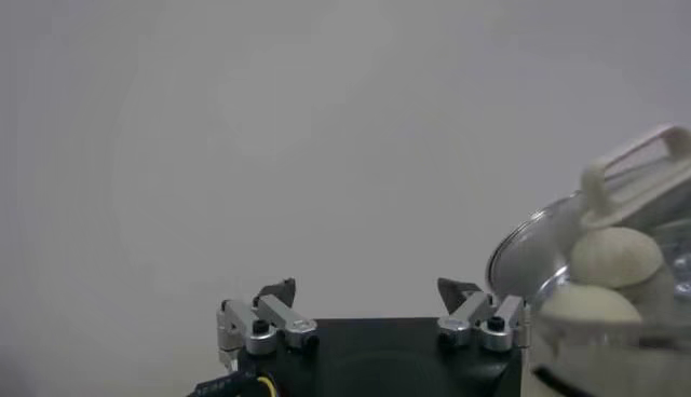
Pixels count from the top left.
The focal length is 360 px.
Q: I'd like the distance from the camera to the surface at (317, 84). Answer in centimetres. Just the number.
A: 56.8
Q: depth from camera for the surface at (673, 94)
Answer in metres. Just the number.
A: 0.566
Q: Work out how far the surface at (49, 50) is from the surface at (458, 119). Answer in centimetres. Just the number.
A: 65.1
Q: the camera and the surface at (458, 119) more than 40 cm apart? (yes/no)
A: yes
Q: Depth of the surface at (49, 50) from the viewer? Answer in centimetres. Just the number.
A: 54.4
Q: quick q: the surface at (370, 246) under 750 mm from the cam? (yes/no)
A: yes
